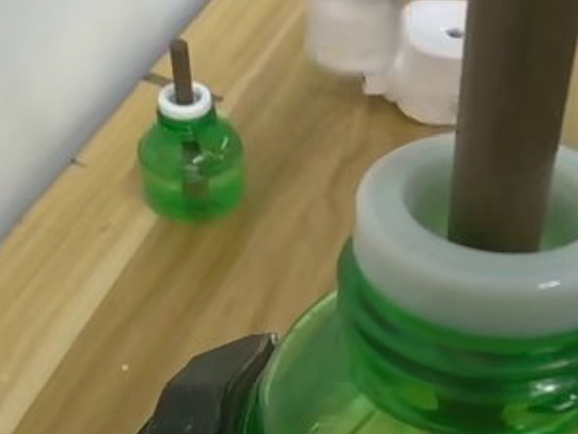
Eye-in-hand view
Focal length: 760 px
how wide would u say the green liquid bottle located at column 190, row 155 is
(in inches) 1.7 inches
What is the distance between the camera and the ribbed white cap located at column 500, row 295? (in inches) 2.2 inches
